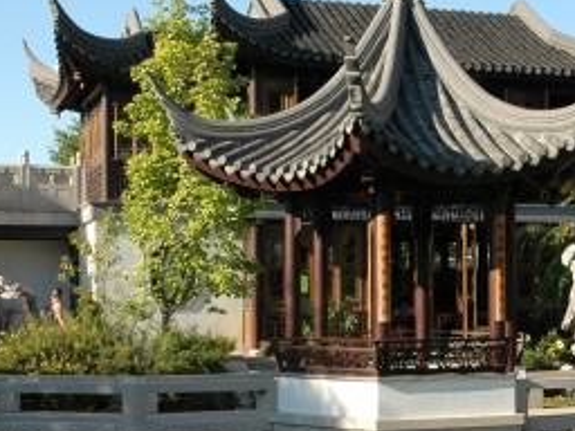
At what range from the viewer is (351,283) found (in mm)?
20358

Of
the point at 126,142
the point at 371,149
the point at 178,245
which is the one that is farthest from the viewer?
the point at 126,142

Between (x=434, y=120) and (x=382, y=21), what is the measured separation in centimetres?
174

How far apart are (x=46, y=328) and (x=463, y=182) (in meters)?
5.32

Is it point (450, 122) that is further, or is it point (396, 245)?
point (396, 245)

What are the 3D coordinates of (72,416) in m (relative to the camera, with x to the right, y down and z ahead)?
(-2.15, 2.03, 12.43)

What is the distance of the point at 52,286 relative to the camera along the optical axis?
83.1 ft

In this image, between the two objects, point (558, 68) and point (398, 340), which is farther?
point (558, 68)

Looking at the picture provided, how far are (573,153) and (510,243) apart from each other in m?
1.24

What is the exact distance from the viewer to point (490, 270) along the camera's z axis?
12.8 meters

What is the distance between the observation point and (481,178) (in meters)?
12.1

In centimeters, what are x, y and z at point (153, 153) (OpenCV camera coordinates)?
(-172, -80, 1623)

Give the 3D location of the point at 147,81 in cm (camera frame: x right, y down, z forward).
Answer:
(-171, -164, 1541)

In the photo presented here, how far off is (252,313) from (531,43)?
7.02 m

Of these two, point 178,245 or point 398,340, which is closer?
point 398,340

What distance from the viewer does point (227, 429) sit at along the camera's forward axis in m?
12.4

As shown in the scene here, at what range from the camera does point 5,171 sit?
22913 mm

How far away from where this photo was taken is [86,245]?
17.6 meters

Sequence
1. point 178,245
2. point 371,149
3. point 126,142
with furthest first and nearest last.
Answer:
point 126,142, point 178,245, point 371,149

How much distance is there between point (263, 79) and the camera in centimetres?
1961

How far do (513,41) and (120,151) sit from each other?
718 centimetres

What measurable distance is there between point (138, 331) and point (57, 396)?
2.79m

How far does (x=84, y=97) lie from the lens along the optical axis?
22.1 meters
